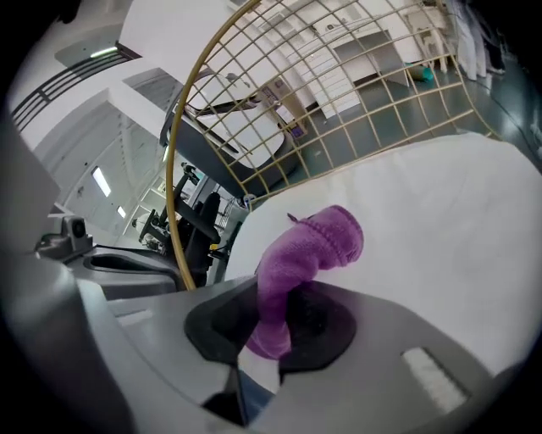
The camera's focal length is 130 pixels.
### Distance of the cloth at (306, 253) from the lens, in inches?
The cloth at (306, 253) sits about 3.1 inches away.

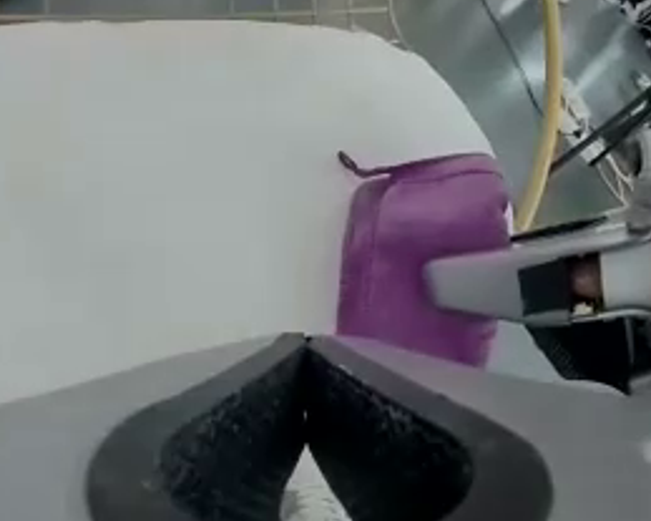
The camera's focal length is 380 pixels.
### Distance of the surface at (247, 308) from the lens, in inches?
The surface at (247, 308) sits about 7.8 inches away.

